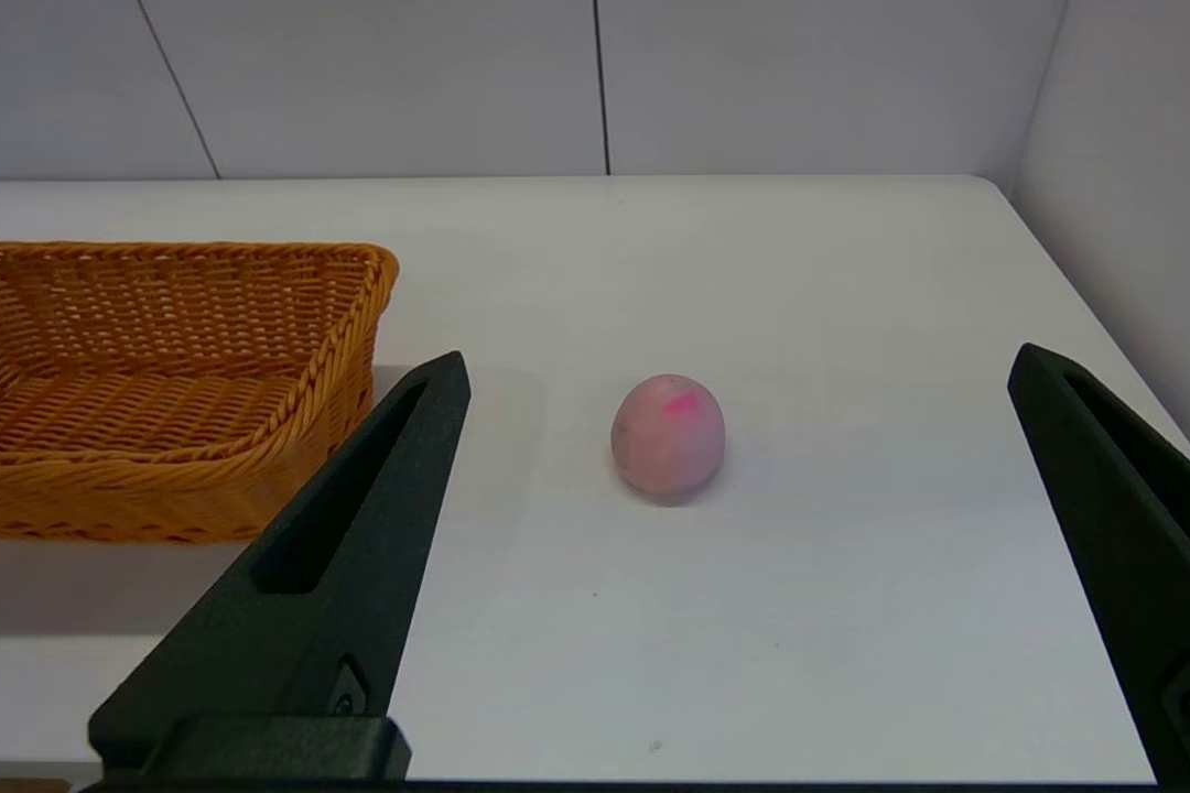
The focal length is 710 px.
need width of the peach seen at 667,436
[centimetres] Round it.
Somewhere near 6 centimetres.
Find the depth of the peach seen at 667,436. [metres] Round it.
About 0.33 metres from the camera.
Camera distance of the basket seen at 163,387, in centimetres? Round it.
Approximately 43 centimetres.
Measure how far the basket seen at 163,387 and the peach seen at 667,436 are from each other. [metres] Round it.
Just about 0.32 metres.
